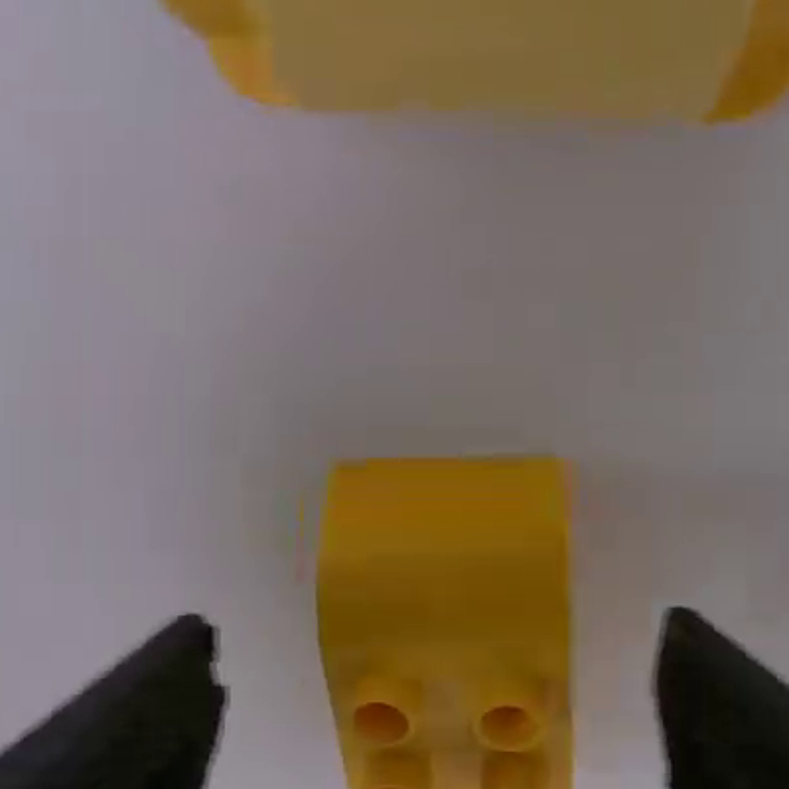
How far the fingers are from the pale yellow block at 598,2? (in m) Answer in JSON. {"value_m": 0.075}
